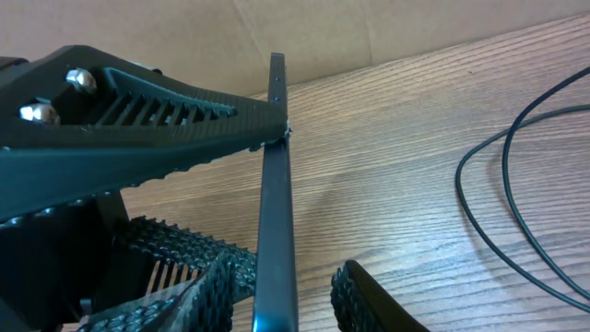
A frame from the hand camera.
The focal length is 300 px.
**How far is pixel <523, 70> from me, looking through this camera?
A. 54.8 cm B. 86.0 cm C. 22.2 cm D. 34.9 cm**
D

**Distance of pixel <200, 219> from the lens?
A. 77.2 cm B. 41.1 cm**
B

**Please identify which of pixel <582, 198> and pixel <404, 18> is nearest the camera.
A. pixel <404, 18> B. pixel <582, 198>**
B

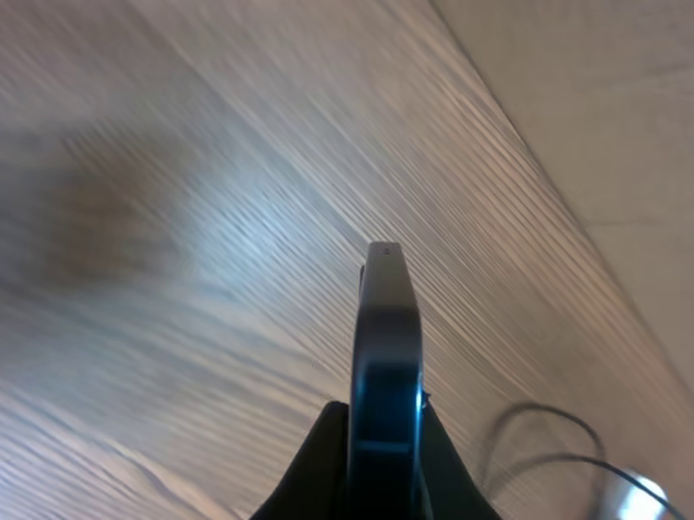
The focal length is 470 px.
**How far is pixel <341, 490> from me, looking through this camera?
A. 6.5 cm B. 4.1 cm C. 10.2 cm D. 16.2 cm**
A

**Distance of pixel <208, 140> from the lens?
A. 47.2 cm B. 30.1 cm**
B

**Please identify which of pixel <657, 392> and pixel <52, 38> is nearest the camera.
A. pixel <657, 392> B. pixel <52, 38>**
B

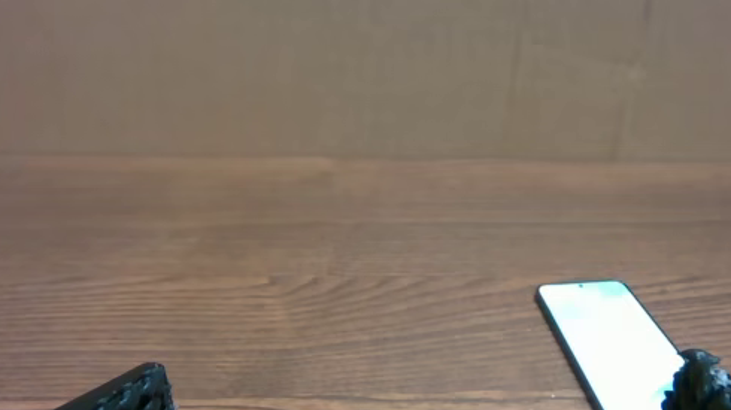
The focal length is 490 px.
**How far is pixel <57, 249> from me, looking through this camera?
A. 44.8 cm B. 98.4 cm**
A

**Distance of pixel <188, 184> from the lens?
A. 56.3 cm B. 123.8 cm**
A

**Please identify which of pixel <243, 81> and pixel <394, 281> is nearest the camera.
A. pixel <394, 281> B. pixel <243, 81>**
A

